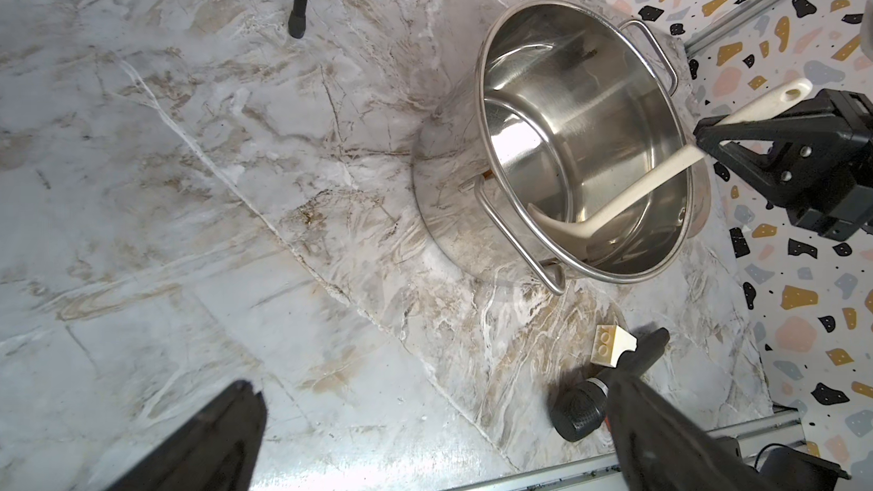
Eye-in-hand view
(1) Distance the end effector must still advance to draw even with the cream-white ladle-like spoon (cm)?
Solution: 20.2 centimetres
(2) how much do i slide the jaws over and up or down so they're lined up on the cream-white ladle-like spoon
Measure in cm.
Solution: right: 24.3 centimetres, then up: 2.1 centimetres
